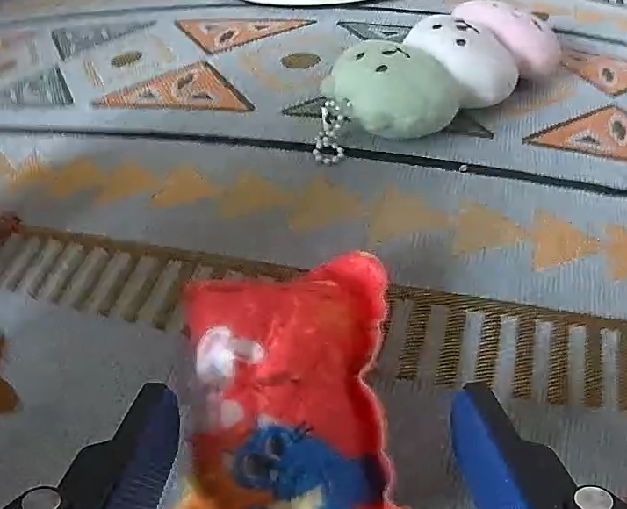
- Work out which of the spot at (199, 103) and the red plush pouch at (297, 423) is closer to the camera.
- That would be the red plush pouch at (297, 423).
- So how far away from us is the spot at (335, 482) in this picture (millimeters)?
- Around 102 mm.
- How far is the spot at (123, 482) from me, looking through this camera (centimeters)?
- About 8.0 cm.
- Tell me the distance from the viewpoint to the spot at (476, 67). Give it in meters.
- 0.190 m from the camera.
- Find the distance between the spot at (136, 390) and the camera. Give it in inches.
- Somewhere near 5.7 in.
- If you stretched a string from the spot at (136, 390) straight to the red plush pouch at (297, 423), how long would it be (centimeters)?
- I'd say 6.0 cm.
